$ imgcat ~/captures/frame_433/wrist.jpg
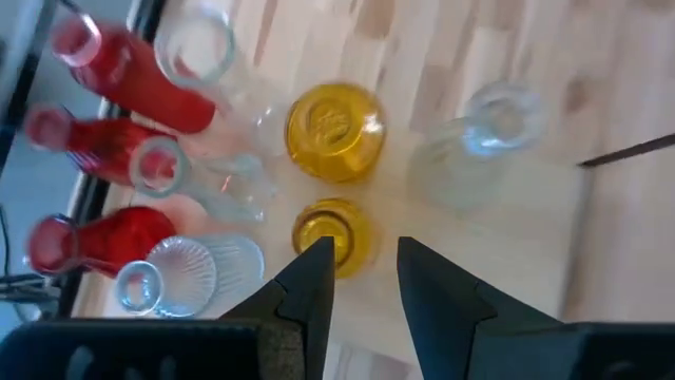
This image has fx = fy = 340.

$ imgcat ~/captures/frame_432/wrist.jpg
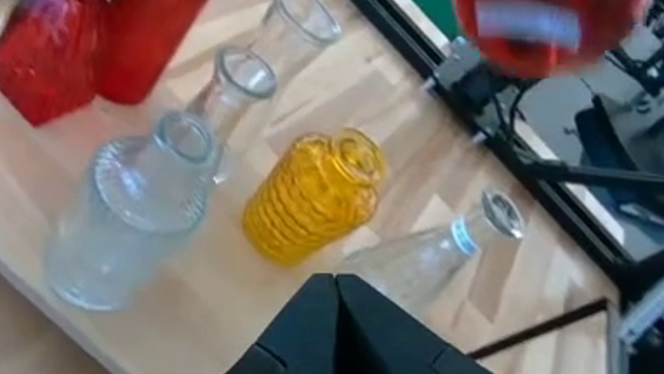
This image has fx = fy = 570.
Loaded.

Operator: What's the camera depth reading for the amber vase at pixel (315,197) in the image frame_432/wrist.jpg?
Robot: 14.0 inches
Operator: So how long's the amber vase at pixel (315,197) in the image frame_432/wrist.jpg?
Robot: 4.4 inches
